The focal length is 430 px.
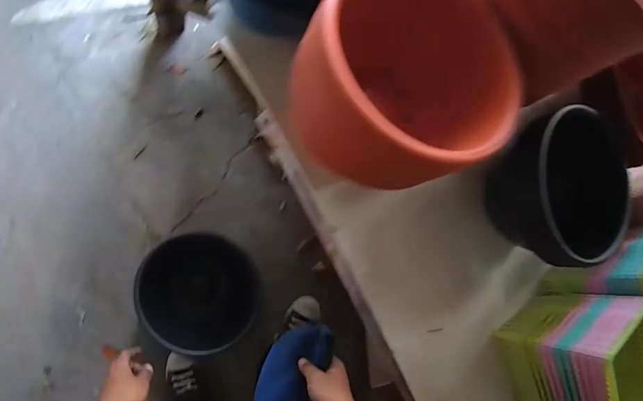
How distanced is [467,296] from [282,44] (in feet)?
2.17

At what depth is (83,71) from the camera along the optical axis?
1160 mm

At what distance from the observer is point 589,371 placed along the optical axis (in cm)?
61.2

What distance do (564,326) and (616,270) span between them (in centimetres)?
15.9

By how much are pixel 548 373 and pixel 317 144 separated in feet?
2.14

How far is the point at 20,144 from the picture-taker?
1.10m

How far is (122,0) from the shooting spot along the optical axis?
4.158 feet

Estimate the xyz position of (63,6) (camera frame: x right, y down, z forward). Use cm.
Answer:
(-87.3, -67.4, 117.3)

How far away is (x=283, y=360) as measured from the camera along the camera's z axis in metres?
0.62

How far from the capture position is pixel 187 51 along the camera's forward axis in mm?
1251

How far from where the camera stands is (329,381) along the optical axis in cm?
56.2

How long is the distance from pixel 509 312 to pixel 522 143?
1.375 ft

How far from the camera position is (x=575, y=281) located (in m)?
0.82

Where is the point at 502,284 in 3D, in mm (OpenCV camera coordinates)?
(432, 200, 939)

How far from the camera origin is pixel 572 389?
672mm

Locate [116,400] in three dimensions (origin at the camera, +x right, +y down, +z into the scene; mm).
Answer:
(-283, 296, 520)
